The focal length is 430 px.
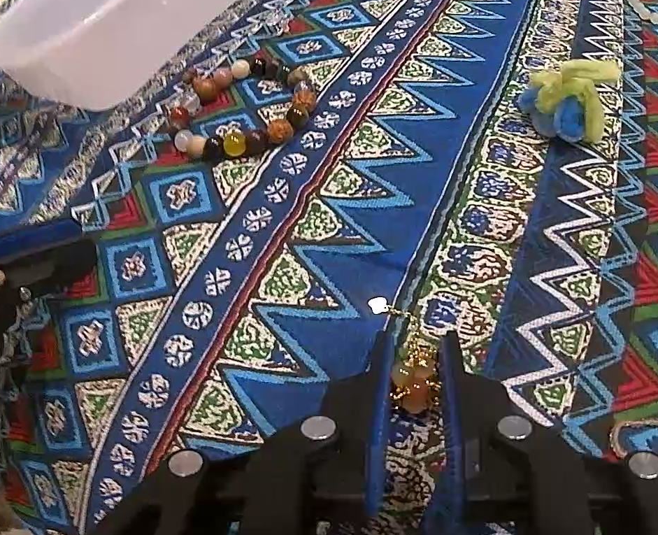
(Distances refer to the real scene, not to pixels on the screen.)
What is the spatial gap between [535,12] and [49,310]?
305 mm

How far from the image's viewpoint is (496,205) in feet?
0.47

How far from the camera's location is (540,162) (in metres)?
0.15

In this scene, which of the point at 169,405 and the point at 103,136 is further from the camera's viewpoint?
the point at 103,136

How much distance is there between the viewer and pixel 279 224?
0.525ft

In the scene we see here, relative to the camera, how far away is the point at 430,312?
13.1cm

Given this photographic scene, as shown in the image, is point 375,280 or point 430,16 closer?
point 375,280

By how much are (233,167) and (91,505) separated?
149 mm

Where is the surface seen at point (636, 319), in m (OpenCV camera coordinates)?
(0.099, 0.019, 0.113)

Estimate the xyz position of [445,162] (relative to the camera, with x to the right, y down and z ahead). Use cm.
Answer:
(4.5, -4.1, 15.9)

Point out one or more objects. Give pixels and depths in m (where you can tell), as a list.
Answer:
- thin ring bracelet (648,439)
- yellow-blue pipe-cleaner flower (568,100): 0.138 m
- multicolour bead bracelet (249,107)

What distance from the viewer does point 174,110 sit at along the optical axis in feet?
0.65

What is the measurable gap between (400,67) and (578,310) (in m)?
0.14

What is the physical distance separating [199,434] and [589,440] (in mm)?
119

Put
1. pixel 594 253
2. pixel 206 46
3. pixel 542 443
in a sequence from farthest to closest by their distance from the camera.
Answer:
pixel 206 46 > pixel 594 253 > pixel 542 443

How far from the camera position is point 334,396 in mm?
91

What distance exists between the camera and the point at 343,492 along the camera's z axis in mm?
65

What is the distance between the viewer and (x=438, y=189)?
0.15 metres
